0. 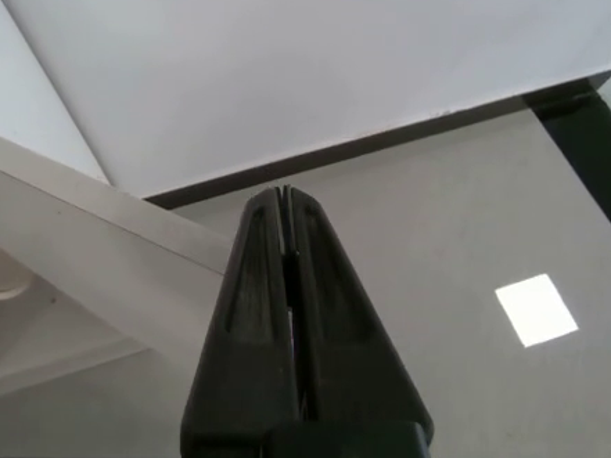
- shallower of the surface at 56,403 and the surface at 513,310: the surface at 56,403
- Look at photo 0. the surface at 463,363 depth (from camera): 98.8 centimeters
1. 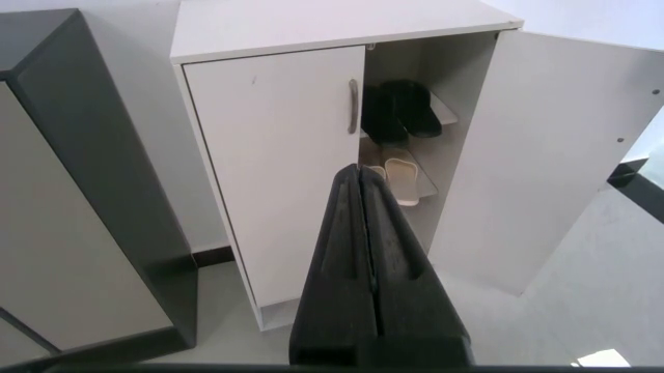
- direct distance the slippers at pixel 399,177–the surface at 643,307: 93.0 centimeters
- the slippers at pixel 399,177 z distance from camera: 90.4 centimeters
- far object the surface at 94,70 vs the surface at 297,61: the surface at 94,70
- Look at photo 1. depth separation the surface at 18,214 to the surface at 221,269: 62.4 centimeters
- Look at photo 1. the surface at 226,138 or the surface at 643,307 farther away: the surface at 643,307
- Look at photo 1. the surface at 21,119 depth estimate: 44.8 centimeters
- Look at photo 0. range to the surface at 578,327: 104.3 centimeters
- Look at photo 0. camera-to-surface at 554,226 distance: 111.7 centimeters
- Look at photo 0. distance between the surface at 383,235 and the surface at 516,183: 35.5 centimeters
